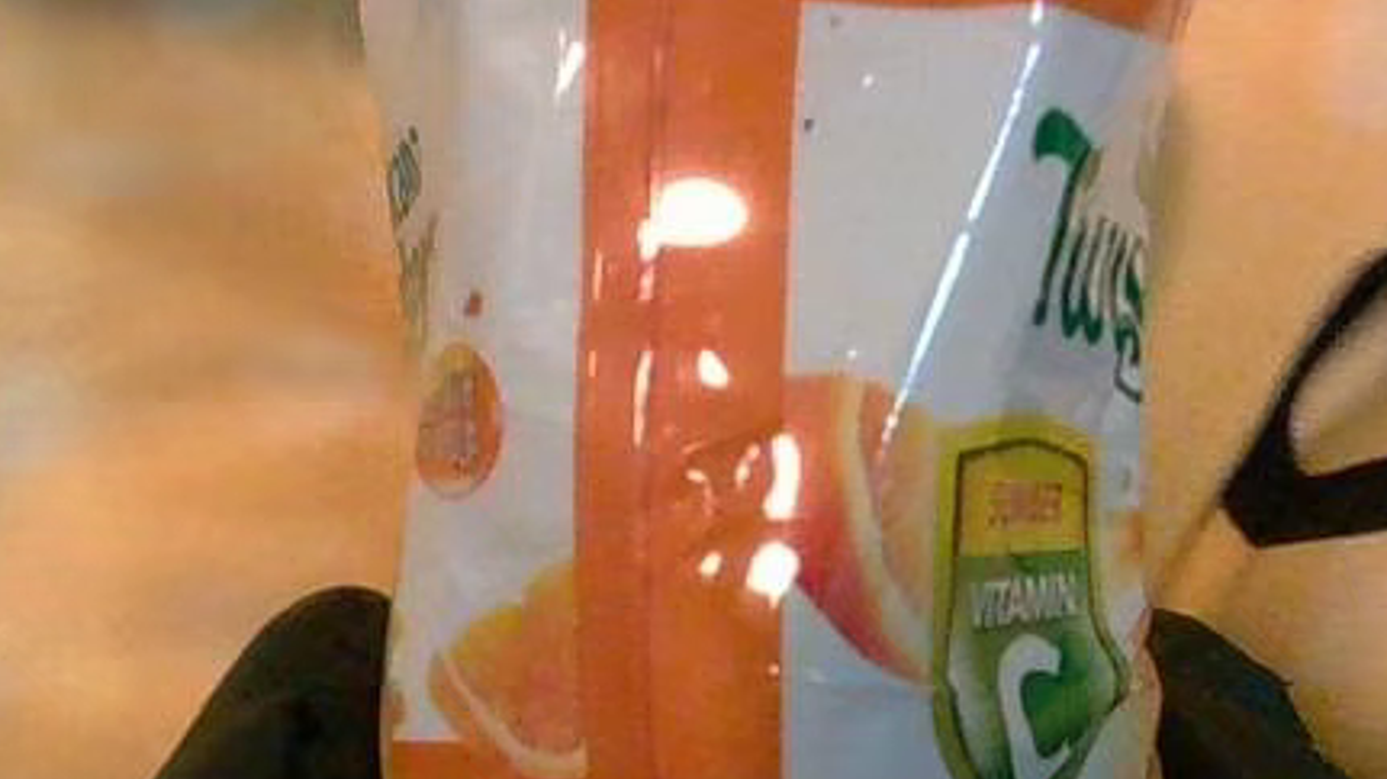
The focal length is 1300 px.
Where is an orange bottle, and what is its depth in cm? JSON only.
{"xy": [767, 429], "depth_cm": 6.4}
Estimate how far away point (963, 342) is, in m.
0.066
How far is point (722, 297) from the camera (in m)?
0.065
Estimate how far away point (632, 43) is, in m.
0.066
